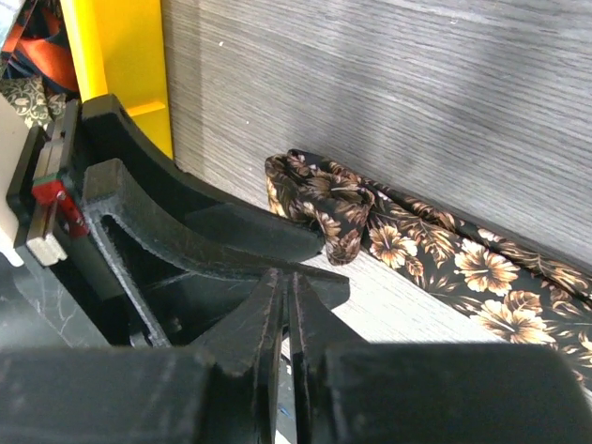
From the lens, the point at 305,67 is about 19.8 cm away.
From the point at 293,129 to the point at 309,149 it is 1.4 cm.
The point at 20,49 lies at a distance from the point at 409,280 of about 26.7 cm.
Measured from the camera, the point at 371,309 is 23.6 cm away.
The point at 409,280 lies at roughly 19.3 cm from the camera.
